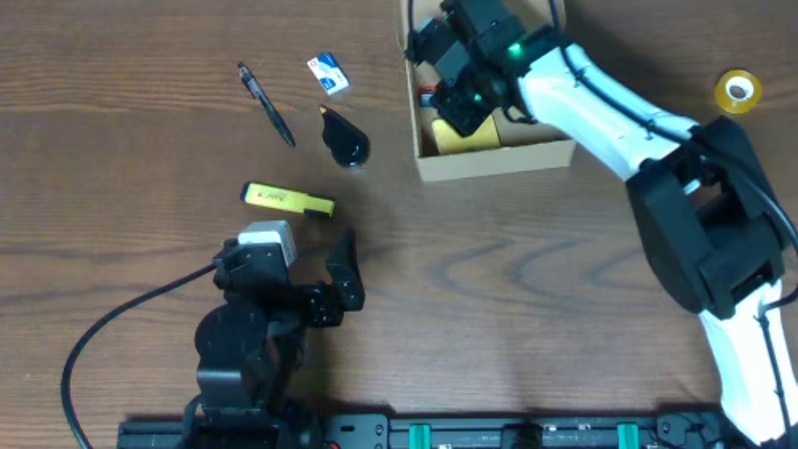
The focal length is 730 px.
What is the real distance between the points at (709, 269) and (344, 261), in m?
0.352
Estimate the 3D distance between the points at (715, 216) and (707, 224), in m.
0.010
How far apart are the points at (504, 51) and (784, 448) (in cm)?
44.9
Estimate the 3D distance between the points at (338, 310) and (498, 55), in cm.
29.7
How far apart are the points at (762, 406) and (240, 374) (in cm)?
43.9
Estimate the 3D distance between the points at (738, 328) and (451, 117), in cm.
39.2
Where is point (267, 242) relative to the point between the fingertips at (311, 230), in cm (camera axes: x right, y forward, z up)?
-4.6, -0.1, -1.2
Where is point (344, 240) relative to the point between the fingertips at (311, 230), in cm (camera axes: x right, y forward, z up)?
4.5, -4.0, -0.6
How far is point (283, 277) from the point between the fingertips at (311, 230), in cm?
8.4
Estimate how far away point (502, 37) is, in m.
0.724
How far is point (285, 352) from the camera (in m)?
0.666
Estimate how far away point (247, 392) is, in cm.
58.3
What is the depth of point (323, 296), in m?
0.694
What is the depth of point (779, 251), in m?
0.549
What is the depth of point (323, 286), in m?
0.693
